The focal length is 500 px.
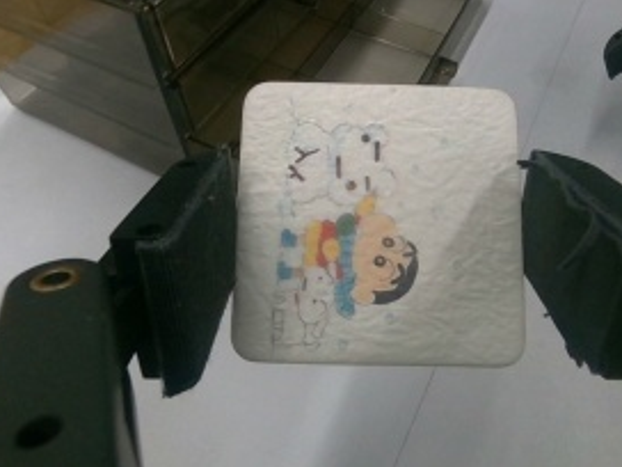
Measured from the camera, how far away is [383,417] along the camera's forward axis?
0.192 metres

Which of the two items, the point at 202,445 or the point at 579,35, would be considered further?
the point at 579,35

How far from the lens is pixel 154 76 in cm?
19.0

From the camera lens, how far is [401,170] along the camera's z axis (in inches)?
3.53

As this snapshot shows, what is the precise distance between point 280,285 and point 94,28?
148 millimetres

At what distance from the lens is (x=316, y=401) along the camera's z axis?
19.6cm

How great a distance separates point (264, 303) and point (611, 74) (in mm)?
248

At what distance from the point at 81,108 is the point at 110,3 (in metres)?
0.086

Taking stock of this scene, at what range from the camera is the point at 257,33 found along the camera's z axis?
0.772 feet

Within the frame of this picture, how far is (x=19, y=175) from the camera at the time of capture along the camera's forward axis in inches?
10.46

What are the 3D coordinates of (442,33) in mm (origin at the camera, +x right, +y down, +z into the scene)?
(85, -129, 313)

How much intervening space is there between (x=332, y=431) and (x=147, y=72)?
153 mm

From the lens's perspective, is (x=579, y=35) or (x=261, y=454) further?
(x=579, y=35)

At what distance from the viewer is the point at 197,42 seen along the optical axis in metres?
0.201

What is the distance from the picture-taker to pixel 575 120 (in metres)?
0.275

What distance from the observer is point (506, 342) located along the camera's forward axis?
3.35 inches

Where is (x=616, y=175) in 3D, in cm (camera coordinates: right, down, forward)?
(16.3, -3.1, 25.3)

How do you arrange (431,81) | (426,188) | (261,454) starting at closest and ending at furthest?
1. (426,188)
2. (261,454)
3. (431,81)

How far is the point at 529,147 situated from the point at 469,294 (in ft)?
0.682

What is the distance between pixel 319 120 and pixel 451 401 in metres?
0.145

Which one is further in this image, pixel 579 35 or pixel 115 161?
pixel 579 35

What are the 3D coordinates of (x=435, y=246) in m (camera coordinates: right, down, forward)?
(0.022, 0.002, 0.088)

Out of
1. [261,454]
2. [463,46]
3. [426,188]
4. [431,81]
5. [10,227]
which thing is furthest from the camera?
[463,46]
